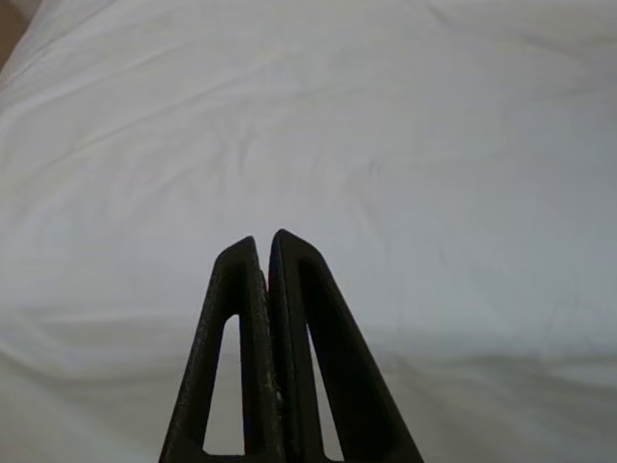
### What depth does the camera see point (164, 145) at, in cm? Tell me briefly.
Point (164, 145) is at a depth of 60.9 cm.

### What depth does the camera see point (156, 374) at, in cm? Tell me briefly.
The range from the camera to point (156, 374) is 49.5 cm.

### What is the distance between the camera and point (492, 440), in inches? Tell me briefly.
The distance between the lens and point (492, 440) is 21.6 in.

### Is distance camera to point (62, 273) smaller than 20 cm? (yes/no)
no

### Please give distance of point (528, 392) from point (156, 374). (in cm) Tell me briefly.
Measured in 3D, the distance from point (528, 392) to point (156, 374) is 28.6 cm.

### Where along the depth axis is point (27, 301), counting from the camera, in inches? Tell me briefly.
The camera sees point (27, 301) at a depth of 18.6 in.

